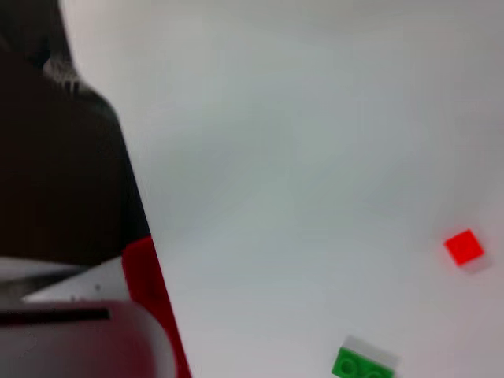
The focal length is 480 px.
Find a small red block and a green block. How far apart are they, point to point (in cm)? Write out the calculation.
Small red block: at (465, 248), depth ~ 27.4 cm
Green block: at (350, 365), depth ~ 28.0 cm
Difference in the image plane ~ 9.4 cm
Depth difference = 28.0 - 27.4 = 0.6 cm
Straight-line distance = sqrt(difference in the image plane**2 + depth difference**2) = sqrt(9.4**2 + 0.6**2) = 9.4 cm
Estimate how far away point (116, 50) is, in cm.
38.6
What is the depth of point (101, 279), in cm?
101.4
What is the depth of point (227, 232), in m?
0.325
